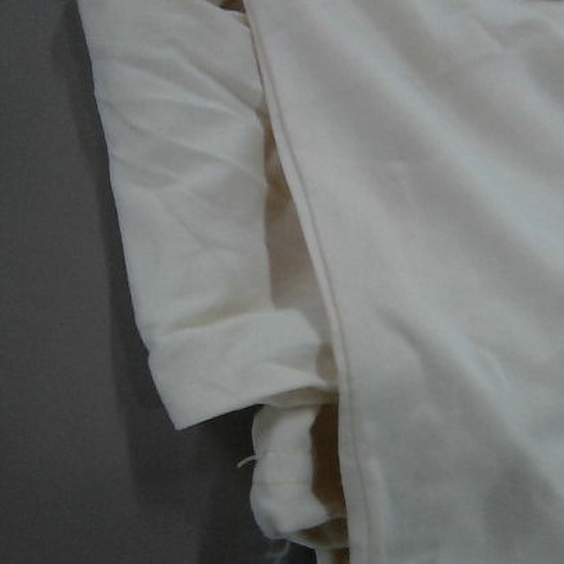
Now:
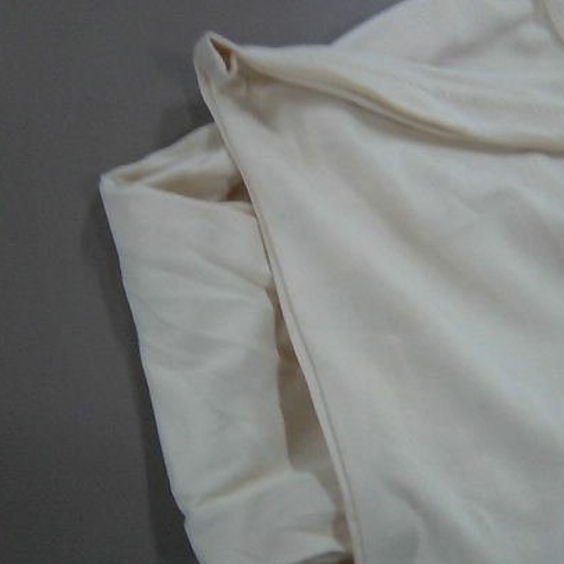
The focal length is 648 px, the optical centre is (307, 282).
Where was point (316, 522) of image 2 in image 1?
[298, 356]
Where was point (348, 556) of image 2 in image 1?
[333, 395]
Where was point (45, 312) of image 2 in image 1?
[2, 119]
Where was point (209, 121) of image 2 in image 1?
out of view
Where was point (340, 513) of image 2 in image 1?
[326, 345]
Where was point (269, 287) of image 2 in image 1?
[260, 108]
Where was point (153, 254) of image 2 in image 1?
[127, 51]
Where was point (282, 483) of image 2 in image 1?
[262, 314]
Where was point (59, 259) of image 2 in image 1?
[21, 63]
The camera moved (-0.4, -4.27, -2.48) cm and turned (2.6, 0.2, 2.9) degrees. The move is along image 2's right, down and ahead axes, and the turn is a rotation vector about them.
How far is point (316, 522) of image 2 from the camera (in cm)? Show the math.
In image 1: (298, 356)
Lens distortion: small
With the camera's turn undone = (298, 356) rotated by (-2.6, -0.2, -2.9) degrees = (300, 386)
Disparity in y = 386 − 522 = -136 px
Pixels from centre = 386 − 282 = 104 px
Depth = (focal length × move down − pixels from centre × move ahead) / disparity = (648 × (-4.27) − 104 × (-2.48)) / (-136) = (-2766.96 − (-257.92)) / (-136) = -2509.04 / (-136) = 18.4 cm
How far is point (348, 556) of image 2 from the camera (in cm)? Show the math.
In image 1: (333, 395)
Lens distortion: small
With the camera's turn undone = (333, 395) rotated by (-2.6, -0.2, -2.9) degrees = (337, 424)
Disparity in y = 424 − 556 = -132 px
Pixels from centre = 424 − 282 = 142 px
Depth = (focal length × move down − pixels from centre × move ahead) / disparity = (648 × (-4.27) − 142 × (-2.48)) / (-132) = (-2766.96 − (-352.16)) / (-132) = -2414.8 / (-132) = 18.3 cm
